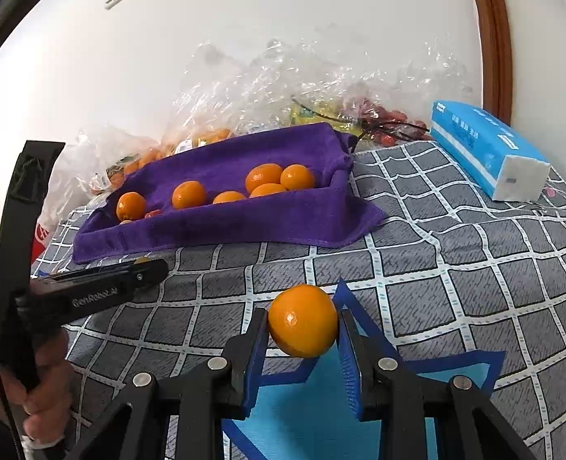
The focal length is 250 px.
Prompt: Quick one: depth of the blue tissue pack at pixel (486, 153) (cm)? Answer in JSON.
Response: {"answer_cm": 18}

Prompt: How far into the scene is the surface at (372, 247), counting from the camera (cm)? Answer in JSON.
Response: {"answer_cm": 17}

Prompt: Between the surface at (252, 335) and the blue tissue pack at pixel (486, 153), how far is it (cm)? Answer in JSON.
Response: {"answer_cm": 26}

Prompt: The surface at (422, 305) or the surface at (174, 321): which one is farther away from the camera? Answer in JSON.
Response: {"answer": "surface at (174, 321)"}

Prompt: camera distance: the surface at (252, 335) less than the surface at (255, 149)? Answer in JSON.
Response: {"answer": true}

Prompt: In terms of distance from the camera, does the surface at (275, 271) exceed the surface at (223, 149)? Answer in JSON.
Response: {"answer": false}

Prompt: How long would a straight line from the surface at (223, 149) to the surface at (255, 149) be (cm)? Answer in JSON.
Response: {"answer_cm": 5}

